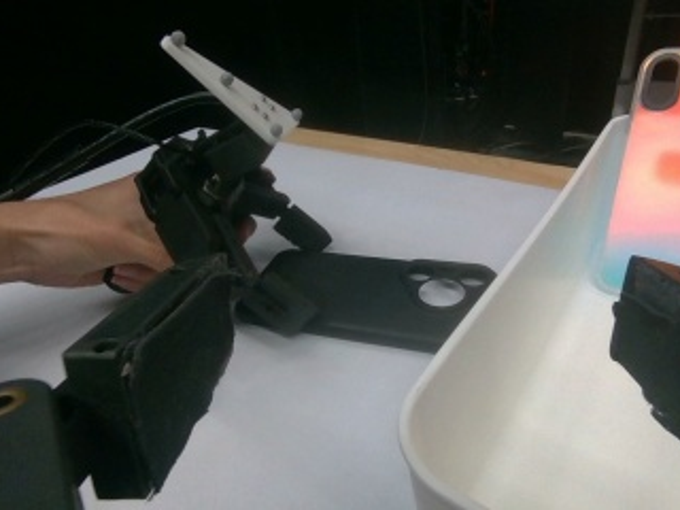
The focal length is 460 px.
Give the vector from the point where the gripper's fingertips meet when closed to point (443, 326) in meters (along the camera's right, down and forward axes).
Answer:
(0.042, 0.035, 0.152)

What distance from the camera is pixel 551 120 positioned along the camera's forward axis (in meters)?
1.672

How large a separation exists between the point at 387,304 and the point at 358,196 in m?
0.177

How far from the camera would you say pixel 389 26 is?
142.4 centimetres

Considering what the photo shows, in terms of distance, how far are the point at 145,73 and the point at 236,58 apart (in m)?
0.340

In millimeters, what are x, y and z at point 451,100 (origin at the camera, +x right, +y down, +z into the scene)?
(423, -582, 1713)

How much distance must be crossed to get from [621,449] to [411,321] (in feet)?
0.398

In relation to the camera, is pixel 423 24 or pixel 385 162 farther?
pixel 423 24

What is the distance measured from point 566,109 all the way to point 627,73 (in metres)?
0.226

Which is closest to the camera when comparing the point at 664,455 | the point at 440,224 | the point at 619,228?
the point at 664,455

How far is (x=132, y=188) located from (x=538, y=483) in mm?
263

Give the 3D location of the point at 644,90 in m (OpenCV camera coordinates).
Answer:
(0.180, -0.097, 0.257)

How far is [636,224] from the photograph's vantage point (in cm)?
26.7

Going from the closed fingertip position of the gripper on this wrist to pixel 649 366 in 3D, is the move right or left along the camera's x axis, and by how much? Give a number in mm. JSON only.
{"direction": "right", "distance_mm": 40}

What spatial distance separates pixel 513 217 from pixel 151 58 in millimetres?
1232

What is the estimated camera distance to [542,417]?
0.699 feet

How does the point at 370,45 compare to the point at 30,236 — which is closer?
the point at 30,236

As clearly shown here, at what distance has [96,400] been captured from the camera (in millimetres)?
65

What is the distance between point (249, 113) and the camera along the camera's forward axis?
0.826 feet

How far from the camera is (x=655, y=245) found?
26.2 centimetres

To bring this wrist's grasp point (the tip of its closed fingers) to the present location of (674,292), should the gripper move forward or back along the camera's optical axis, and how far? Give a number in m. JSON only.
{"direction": "back", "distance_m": 0.037}

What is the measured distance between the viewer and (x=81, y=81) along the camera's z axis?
3.757ft

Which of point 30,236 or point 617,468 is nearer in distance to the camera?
point 617,468

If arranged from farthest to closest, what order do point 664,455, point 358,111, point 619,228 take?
1. point 358,111
2. point 619,228
3. point 664,455

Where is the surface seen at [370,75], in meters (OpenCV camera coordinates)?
(0.105, -0.598, 1.531)

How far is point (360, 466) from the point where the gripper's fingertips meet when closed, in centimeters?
13.4

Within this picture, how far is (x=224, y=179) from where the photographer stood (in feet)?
0.900
